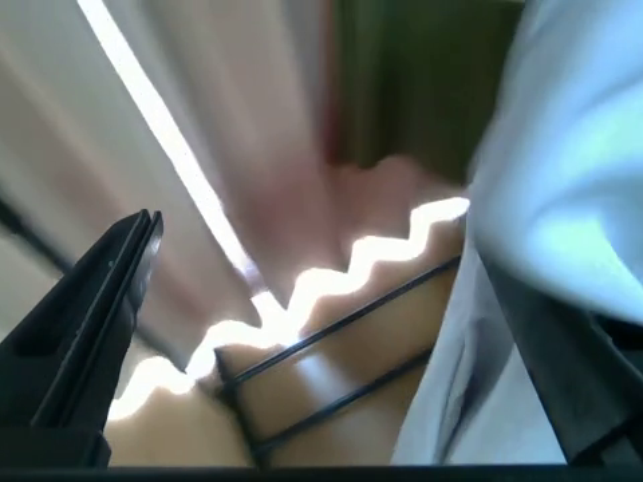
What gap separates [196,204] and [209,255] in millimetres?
144

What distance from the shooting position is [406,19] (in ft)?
1.779

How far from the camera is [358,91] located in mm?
655

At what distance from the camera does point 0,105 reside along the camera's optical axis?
0.461 metres

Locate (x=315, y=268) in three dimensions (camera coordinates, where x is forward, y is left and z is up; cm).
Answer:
(105.3, 2.0, -6.6)

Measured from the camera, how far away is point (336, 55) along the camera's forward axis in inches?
25.72

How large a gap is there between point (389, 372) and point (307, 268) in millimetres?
317

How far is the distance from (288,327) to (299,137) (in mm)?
589

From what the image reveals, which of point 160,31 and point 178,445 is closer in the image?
point 160,31

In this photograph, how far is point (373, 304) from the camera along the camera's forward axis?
115.4cm

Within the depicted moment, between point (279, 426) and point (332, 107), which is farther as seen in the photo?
point (279, 426)

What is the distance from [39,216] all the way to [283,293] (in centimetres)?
57.2

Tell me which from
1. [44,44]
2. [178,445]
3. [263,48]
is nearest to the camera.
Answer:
[44,44]

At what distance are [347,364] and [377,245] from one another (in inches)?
11.79

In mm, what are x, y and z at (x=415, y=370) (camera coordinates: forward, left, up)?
(1046, -217, -304)

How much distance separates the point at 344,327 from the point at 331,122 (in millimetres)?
580

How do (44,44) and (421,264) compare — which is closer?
(44,44)

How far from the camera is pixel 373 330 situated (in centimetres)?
111.0

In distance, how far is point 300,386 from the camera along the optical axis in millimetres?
1057

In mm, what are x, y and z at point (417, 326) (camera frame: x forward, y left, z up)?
(1104, -232, -211)

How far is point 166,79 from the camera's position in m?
0.487

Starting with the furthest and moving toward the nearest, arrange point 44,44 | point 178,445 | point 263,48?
point 178,445, point 263,48, point 44,44

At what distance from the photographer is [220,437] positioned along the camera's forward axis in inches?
39.04
